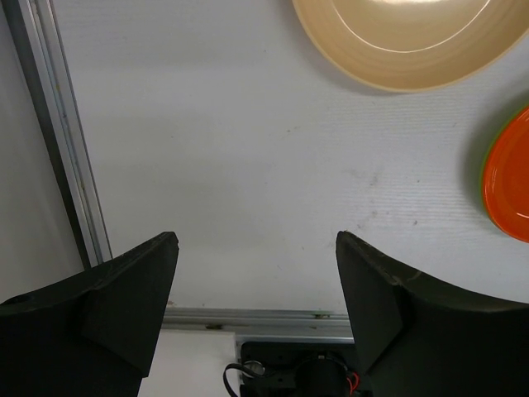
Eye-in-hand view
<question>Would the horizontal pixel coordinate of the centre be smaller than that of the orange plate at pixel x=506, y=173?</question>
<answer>yes</answer>
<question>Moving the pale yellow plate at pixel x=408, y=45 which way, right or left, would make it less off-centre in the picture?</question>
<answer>left</answer>
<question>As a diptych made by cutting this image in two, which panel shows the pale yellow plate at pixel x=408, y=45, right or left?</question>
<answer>right</answer>
